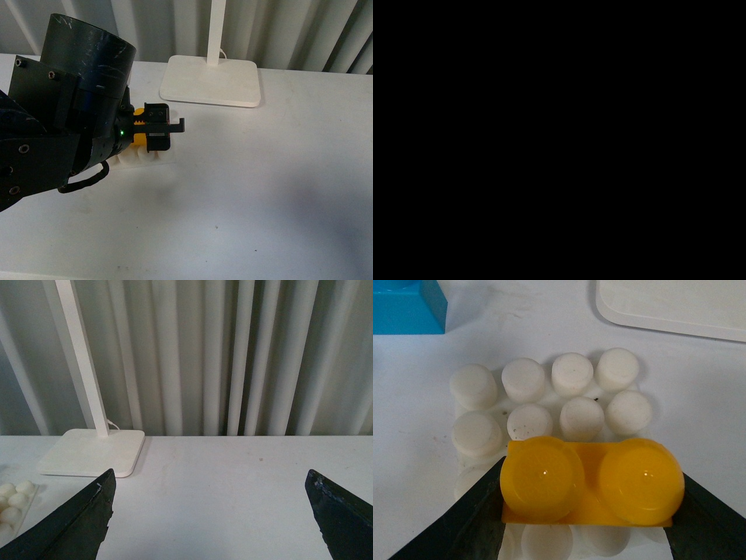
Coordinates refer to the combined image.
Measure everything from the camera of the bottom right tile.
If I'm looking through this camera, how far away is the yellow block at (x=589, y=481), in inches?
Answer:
approx. 3.2 in
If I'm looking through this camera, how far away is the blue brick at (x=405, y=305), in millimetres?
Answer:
approx. 145 mm
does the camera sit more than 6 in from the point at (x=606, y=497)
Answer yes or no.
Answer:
no
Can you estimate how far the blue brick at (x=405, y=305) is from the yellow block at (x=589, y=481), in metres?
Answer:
approx. 0.156 m
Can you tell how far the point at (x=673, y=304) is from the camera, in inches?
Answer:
approx. 7.1 in
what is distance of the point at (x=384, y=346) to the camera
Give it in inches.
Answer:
approx. 6.6 in
